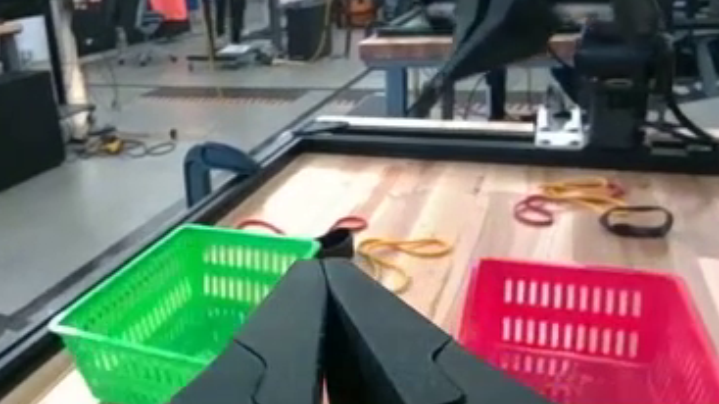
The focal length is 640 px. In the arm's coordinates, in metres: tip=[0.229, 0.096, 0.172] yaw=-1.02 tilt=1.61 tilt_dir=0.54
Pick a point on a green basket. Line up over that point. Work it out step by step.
Green basket: pixel (177, 303)
Going straight down, the gripper lands: below the picture
Offset right in the picture ~ -0.092 m
Offset up in the picture ~ 0.310 m
Picture right, in the arm's axes = (cos(yaw), sin(yaw)) = (cos(-1.02), sin(-1.02)) = (0.523, -0.852)
Picture up, in the arm's axes = (-sin(yaw), cos(yaw)) = (0.852, 0.523)
Move = offset right * picture right + offset up * picture up = -0.092 * (0.523, -0.852) + 0.310 * (0.852, 0.523) = (0.216, 0.241) m
New position = tip + move = (0.229, 0.096) + (0.216, 0.241) = (0.445, 0.337) m
Length of the move = sqrt(0.216**2 + 0.241**2) = 0.324 m
Lined up before moving (within 0.02 m)? 0.324 >= 0.02, so no
